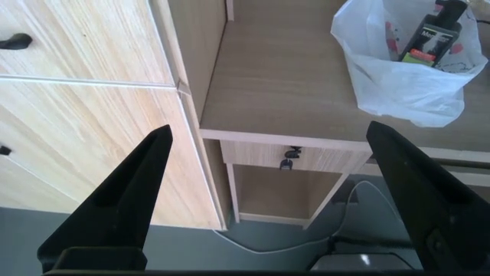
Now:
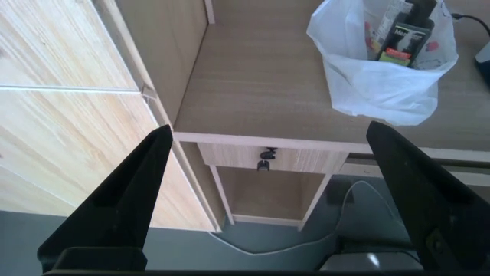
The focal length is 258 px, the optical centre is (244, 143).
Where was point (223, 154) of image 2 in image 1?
[245, 152]
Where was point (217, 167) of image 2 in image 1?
[234, 165]
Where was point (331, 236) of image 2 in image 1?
[335, 235]
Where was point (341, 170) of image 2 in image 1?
[360, 170]
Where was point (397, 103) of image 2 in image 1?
[426, 105]
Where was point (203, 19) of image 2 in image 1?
[222, 16]
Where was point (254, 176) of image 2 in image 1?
[260, 175]
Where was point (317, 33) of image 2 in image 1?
[340, 33]
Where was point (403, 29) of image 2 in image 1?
[430, 31]
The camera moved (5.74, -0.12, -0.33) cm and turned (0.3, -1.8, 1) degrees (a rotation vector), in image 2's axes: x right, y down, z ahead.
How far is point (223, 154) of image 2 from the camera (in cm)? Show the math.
In image 1: (245, 152)
Lens distortion: small
Corrected for the turn = (245, 152) rotated by (-0.3, 1.8, -1) degrees = (253, 153)
Shift in x = 253 - 223 = 30 px
Pixels from centre = 253 - 244 = 9 px
Depth = (focal length * move right - pixels from centre * move ahead) / shift = (258 * 5.74 - 9 * (-0.33)) / 30 = (1480.92 - (-2.97)) / 30 = 1483.89 / 30 = 49.5 cm
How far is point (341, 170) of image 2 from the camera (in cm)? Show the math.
In image 1: (360, 170)
Lens distortion: small
Corrected for the turn = (360, 170) rotated by (-0.3, 1.8, -1) degrees = (370, 170)
Shift in x = 370 - 341 = 29 px
Pixels from centre = 370 - 244 = 126 px
Depth = (focal length * move right - pixels from centre * move ahead) / shift = (258 * 5.74 - 126 * (-0.33)) / 29 = (1480.92 - (-41.58)) / 29 = 1522.5 / 29 = 52.5 cm
